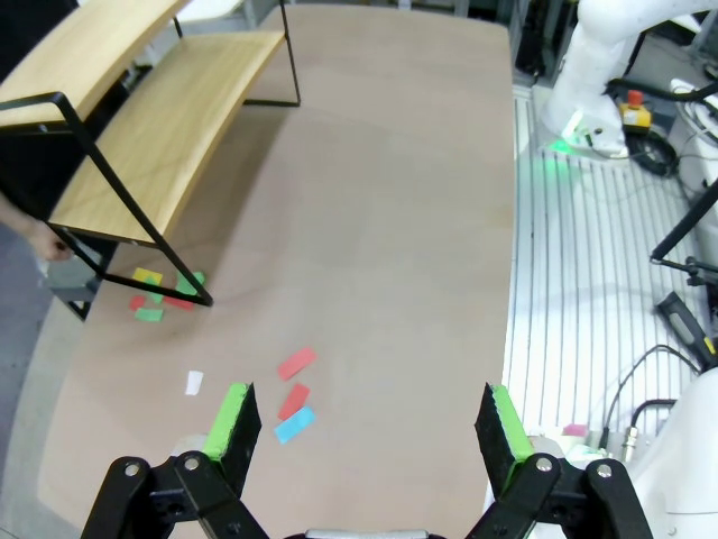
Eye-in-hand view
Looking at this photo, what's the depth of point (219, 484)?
About 3.4 inches
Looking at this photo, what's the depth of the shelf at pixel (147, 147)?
About 17.8 inches
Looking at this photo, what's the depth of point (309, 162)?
About 25.1 inches
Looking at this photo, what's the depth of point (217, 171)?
About 25.2 inches
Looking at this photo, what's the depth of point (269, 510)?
About 16.1 inches
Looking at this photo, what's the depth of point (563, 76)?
About 29.5 inches
